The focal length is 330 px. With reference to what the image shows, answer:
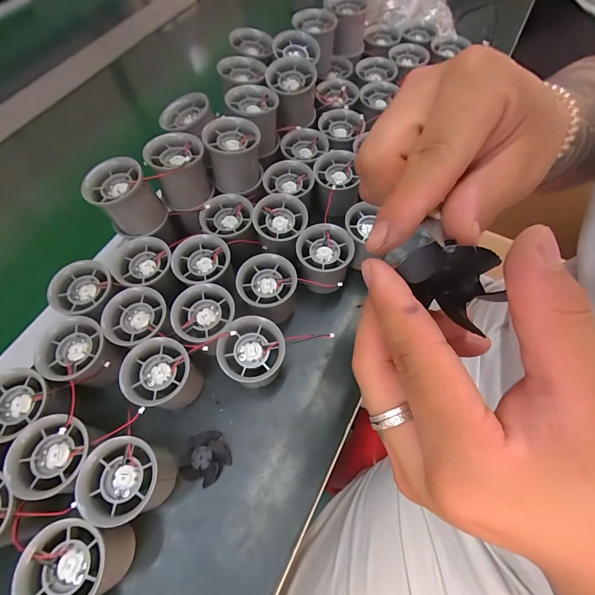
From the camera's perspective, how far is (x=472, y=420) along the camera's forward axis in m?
0.099

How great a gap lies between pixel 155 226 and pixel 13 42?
1.077 m

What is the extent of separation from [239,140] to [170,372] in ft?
0.783

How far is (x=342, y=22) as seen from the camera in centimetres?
42.7

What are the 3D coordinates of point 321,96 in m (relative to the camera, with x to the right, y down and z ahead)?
(0.032, -0.264, 0.431)

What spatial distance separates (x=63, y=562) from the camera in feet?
0.730

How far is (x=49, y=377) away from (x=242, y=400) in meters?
0.160

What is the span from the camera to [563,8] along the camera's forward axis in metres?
0.768

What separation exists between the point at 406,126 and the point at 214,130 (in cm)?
24.6

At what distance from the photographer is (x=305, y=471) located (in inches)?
11.20

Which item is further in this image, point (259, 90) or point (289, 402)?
point (259, 90)

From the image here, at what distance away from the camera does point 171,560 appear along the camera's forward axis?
0.848ft

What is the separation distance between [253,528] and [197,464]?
6.9cm

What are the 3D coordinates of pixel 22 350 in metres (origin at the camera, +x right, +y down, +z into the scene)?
(-0.267, 0.052, 0.318)

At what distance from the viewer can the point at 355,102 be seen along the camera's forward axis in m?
0.425

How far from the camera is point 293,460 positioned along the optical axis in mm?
288

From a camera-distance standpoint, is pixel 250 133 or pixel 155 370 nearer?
pixel 155 370

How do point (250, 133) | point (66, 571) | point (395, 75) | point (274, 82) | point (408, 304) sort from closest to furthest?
point (408, 304) < point (66, 571) < point (250, 133) < point (274, 82) < point (395, 75)

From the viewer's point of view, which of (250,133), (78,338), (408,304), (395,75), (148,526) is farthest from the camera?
(395,75)

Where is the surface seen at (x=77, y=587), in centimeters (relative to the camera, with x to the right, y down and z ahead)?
(-14.5, 19.1, 21.6)

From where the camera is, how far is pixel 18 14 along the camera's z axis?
82.8 cm

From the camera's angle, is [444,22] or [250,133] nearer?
[250,133]

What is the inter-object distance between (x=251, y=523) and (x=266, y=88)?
1.390 ft
